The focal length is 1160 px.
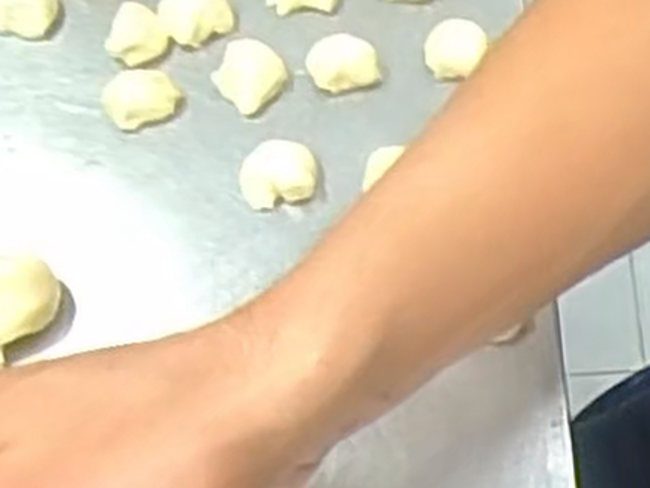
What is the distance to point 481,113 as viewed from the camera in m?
0.322

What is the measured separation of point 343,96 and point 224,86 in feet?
0.161

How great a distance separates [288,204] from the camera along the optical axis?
45.9cm

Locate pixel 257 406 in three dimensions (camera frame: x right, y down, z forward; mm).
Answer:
(-16, 40, 290)

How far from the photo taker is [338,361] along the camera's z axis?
0.974ft

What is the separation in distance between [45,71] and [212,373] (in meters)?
0.258

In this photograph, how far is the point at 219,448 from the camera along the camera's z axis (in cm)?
28.3

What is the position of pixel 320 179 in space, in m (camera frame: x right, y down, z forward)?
(-0.001, -0.025, 0.458)

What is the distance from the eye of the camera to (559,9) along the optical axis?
0.333 m

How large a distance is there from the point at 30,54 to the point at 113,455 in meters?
0.281

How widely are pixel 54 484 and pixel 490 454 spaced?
176 mm

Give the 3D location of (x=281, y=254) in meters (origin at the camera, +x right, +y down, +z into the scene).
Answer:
(-0.016, 0.004, 0.463)

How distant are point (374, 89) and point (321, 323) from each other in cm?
20.0

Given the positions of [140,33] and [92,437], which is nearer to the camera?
[92,437]

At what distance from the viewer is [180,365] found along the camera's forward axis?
0.966 ft

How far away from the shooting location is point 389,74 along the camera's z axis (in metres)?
0.480

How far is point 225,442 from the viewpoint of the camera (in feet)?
0.933

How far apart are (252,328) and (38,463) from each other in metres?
0.061

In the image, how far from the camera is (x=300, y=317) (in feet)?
0.984
